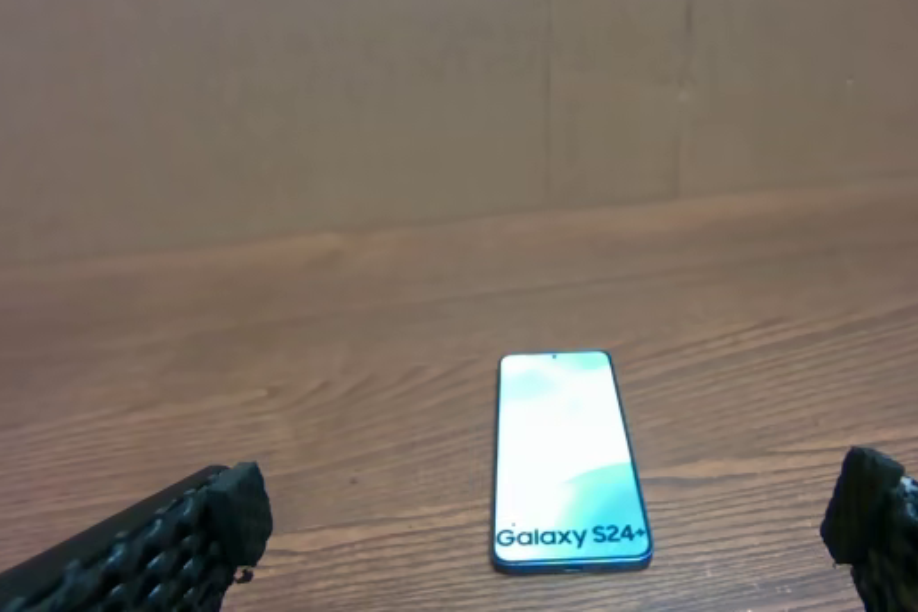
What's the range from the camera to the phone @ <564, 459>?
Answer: Approx. 0.315 m.
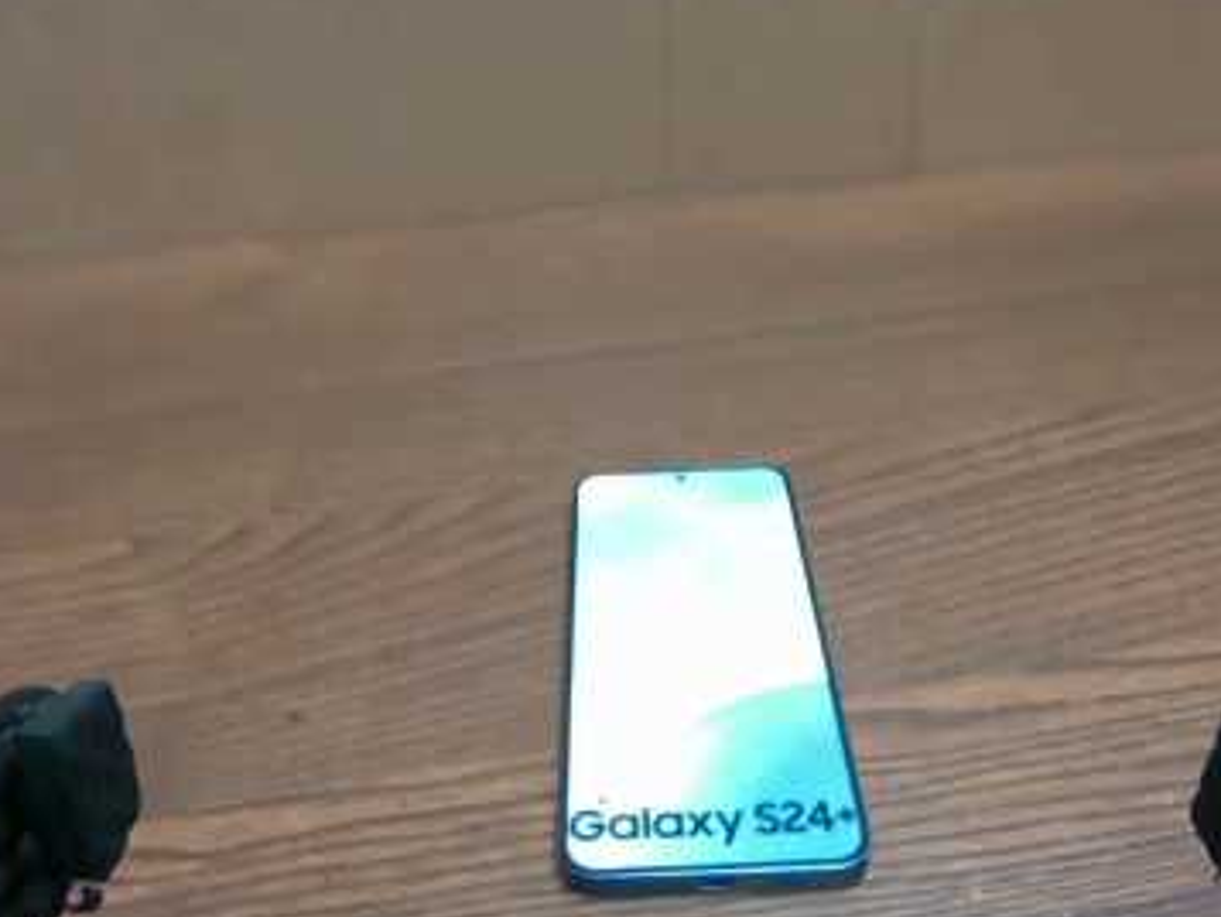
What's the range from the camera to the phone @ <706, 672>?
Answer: Approx. 0.316 m.
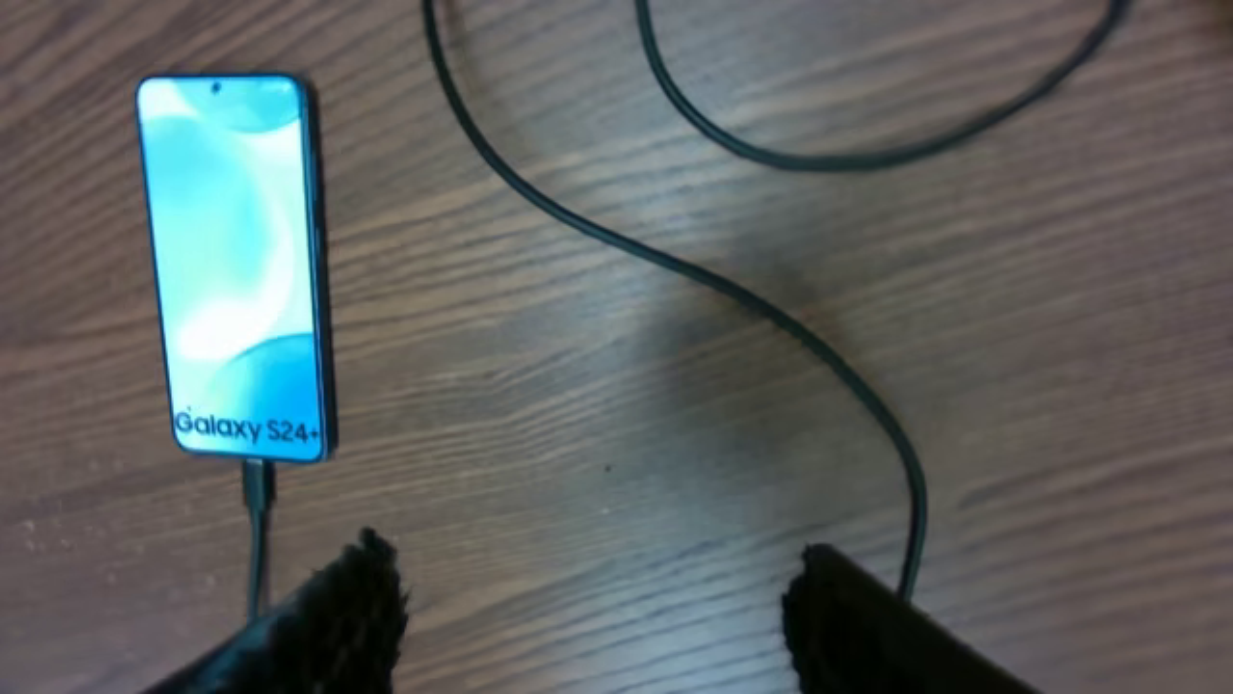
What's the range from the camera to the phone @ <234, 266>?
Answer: Approx. 0.254 m.
